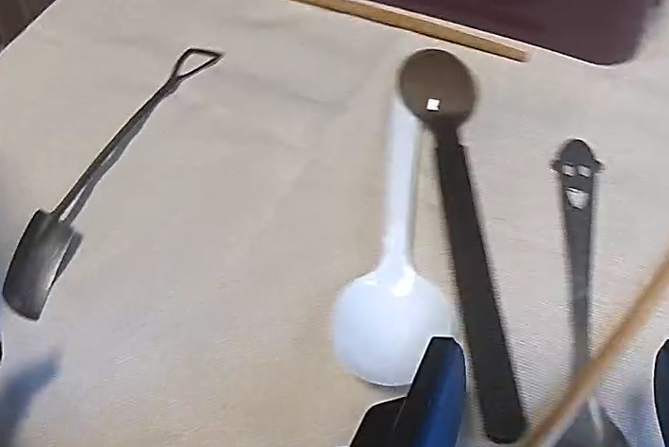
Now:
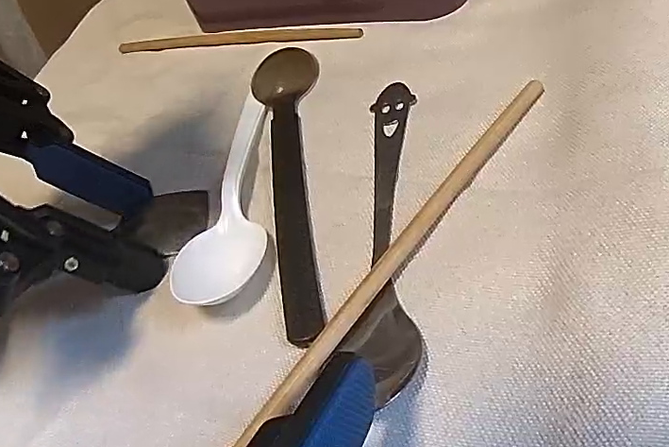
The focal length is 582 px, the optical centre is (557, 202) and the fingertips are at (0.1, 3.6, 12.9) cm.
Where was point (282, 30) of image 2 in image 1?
[426, 21]
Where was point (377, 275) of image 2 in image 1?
[584, 380]
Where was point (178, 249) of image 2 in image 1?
[331, 293]
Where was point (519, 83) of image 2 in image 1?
out of view
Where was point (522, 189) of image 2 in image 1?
out of view
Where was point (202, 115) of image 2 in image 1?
[331, 105]
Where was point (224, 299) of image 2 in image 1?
[398, 374]
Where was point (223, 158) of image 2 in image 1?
[374, 178]
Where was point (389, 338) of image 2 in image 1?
out of view
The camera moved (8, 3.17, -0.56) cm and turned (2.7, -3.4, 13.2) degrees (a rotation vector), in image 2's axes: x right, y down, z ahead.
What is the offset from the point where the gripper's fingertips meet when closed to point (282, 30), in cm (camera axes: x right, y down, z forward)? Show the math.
Same point in image 1: (426, 21)
Lens distortion: too large to triangulate
Depth: about 26.4 cm
Right of the camera: about -14.0 cm
Down from the camera: about -8.7 cm
Offset = (right, down, depth) - fingertips = (-14.0, -8.7, 26.4) - (0.1, 3.6, 12.9) = (-14.1, -12.3, 13.5) cm
Would closing now pinch that exact spot? no
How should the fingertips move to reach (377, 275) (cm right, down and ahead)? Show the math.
Same point in image 1: (584, 380)
Lens distortion: small
Corrected for the turn = (584, 380) rotated by (-2.7, 3.4, -13.2) degrees = (663, 396)
Parallax in x = 663 - 377 = 286 px
Pixels from centre = 663 - 557 = 106 px
Depth = (focal length * move right - pixels from centre * move ahead) / parallax = (582 * 8 - 106 * (-0.56)) / 286 = (4656 - (-59.36)) / 286 = 4715.36 / 286 = 16.5 cm
Right of the camera: about -5.3 cm
Down from the camera: about 2.2 cm
Offset = (right, down, depth) - fingertips = (-5.3, 2.2, 16.5) - (0.1, 3.6, 12.9) = (-5.4, -1.4, 3.6) cm
Would closing now pinch that exact spot? no
